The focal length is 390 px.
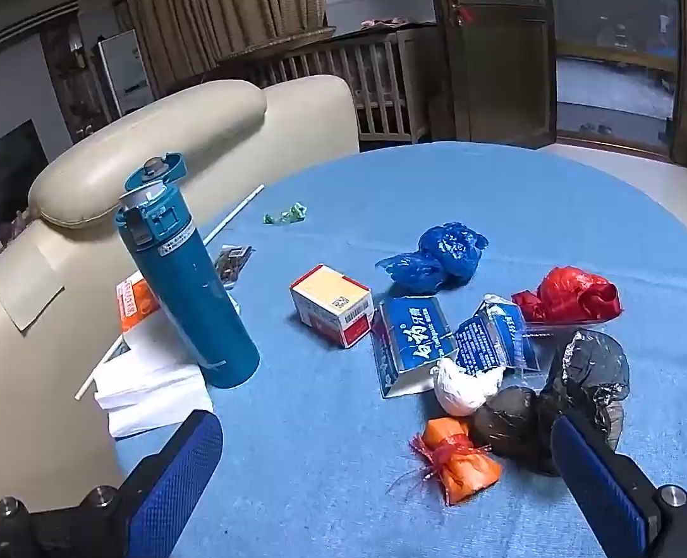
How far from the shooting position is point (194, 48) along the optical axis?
3.059 m

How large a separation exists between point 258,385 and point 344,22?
9.604ft

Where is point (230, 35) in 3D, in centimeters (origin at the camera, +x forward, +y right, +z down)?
(284.1, -104.5, -214.4)

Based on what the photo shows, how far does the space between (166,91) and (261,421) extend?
428.0 cm

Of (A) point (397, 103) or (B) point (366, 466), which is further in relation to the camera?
(A) point (397, 103)

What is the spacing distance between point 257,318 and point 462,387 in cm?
27.6

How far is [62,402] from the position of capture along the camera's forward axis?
0.499 m

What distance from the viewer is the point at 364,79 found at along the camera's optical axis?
205.7cm

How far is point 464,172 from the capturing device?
0.673 meters

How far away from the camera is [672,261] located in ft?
1.242

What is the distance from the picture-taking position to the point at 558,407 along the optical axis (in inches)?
8.25

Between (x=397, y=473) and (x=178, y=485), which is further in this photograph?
(x=397, y=473)

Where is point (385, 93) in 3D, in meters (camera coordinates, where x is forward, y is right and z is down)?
(2.060, 0.223, -1.075)

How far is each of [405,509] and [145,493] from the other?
9.28 inches

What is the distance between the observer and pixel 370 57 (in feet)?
6.385

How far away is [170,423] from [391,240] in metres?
0.366

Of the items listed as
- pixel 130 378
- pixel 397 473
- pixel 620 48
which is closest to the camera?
pixel 397 473

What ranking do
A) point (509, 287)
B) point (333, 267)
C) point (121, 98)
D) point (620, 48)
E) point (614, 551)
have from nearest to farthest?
point (614, 551), point (509, 287), point (333, 267), point (620, 48), point (121, 98)

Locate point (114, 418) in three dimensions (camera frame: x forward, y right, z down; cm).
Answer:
(34.6, -25.1, 14.4)

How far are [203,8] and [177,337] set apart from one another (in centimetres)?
363.2

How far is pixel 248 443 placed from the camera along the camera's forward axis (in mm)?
323

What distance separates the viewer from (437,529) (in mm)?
228

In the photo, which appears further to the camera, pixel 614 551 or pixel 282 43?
pixel 282 43
